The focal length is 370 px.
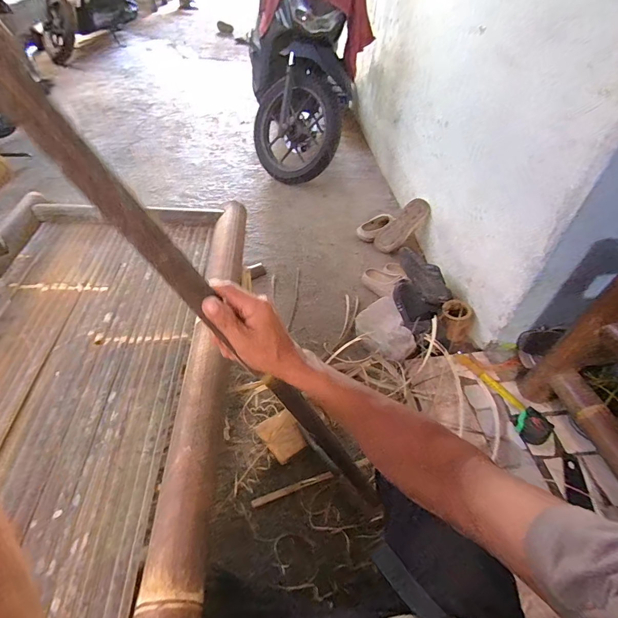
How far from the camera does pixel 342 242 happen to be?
1499 millimetres

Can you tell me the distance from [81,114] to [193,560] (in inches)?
96.72

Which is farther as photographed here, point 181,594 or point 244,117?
point 244,117

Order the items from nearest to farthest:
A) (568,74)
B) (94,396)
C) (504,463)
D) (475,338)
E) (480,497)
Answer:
(480,497), (94,396), (568,74), (504,463), (475,338)

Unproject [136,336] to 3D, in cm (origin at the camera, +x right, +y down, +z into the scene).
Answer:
(-33.4, 5.3, 70.8)

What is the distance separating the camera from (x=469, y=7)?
3.473 ft

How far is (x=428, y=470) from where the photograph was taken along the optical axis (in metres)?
0.390

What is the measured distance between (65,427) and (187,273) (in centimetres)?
38.5

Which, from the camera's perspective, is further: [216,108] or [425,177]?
[216,108]

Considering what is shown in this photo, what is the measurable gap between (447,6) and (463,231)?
75.5 centimetres

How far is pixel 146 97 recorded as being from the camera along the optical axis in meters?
2.390

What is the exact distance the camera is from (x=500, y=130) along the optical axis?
893 mm

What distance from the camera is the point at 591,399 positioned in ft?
2.800

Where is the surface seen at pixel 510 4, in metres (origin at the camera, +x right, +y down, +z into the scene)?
(0.469, -0.707, 0.852)

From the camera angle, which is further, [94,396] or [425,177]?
[425,177]

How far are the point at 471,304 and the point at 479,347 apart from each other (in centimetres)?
13.5

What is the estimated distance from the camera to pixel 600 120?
66.0 cm

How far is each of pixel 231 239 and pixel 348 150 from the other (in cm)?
134.0

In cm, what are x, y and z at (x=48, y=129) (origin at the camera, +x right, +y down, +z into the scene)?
(-20.2, -14.0, 28.5)

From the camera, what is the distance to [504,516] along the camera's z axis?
313 millimetres

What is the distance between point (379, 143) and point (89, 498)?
6.153 ft

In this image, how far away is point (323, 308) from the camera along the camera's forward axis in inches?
48.45

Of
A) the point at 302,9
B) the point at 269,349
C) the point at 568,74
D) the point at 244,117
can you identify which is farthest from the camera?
the point at 244,117
